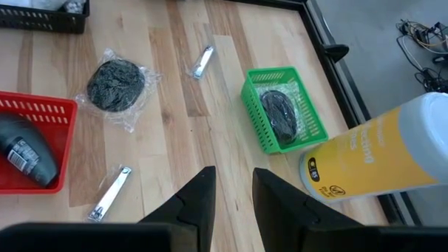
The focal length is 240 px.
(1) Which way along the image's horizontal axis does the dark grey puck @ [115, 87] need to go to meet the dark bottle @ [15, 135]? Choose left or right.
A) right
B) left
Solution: B)
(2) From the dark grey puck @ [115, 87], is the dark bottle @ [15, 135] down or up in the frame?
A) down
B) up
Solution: A)
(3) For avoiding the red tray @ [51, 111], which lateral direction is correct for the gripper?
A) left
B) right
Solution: B)
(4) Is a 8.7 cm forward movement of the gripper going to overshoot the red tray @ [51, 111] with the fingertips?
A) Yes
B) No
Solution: B)
